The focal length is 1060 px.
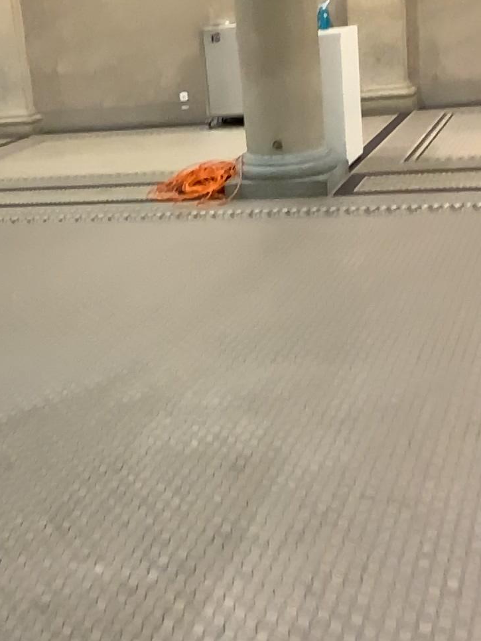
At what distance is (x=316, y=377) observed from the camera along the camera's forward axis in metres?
4.02

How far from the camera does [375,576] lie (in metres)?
2.73

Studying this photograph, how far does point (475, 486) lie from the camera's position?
3140 millimetres

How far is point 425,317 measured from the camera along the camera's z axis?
4.59 meters

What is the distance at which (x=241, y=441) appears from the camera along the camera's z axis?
11.6 ft

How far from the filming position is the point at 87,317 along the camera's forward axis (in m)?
4.83

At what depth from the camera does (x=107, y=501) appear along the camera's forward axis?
3.20 m

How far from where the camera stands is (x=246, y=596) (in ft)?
8.81

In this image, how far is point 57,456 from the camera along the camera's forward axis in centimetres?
352
